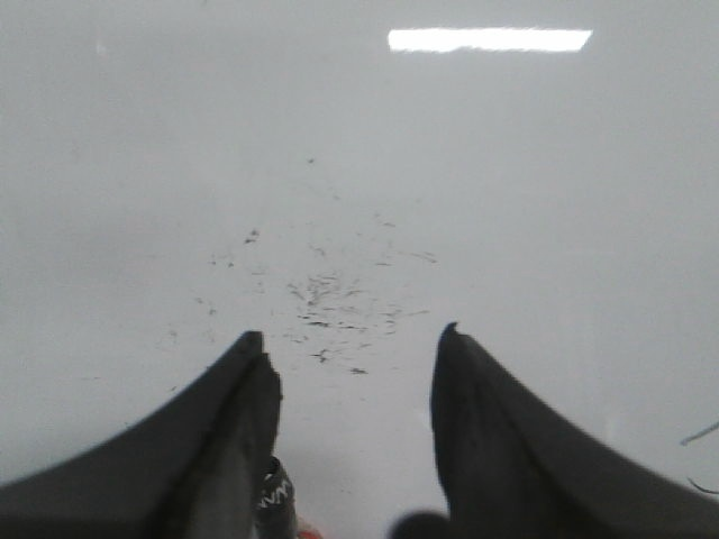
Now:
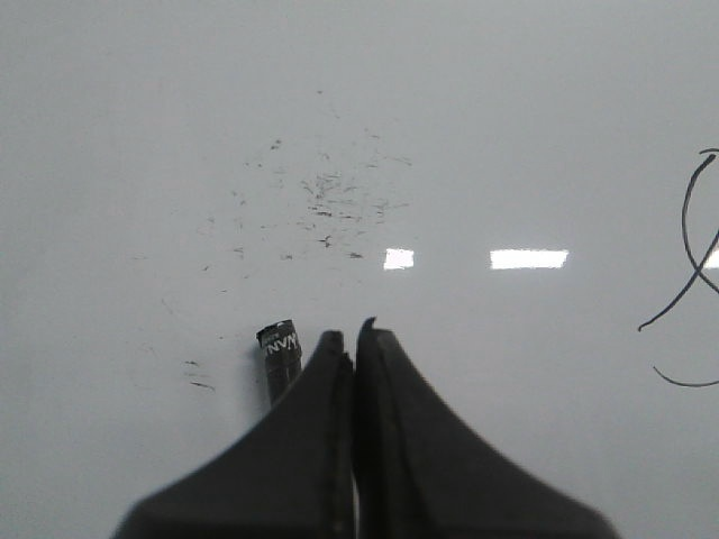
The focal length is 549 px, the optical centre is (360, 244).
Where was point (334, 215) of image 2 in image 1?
[331, 325]
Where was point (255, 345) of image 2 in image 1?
hidden
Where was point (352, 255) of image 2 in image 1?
[354, 371]
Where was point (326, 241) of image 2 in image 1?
[321, 356]
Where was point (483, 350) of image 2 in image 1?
hidden
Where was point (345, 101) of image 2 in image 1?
[346, 177]
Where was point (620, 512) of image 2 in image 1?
out of view
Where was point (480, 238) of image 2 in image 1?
[516, 350]
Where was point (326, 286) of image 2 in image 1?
[322, 405]
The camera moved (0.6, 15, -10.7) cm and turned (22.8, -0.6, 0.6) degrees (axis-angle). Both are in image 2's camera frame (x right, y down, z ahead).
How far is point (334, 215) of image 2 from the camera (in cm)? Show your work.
Same point in image 1: (331, 325)
Lens distortion: small
With the camera's turn undone = (331, 325) rotated by (-22.8, 0.6, -0.6) degrees = (335, 577)
Parallax in y = 577 - 215 = 362 px
Pixels from centre = 577 - 244 = 333 px
Depth = (focal length * move down - pixels from centre * move ahead) / parallax = (549 * 15 - 333 * (-10.7)) / 362 = (8235 - (-3563.1)) / 362 = 11798.1 / 362 = 32.6 cm
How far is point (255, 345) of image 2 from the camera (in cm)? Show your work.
Same point in image 1: hidden, so can't triangulate
Depth ~ 31.8 cm
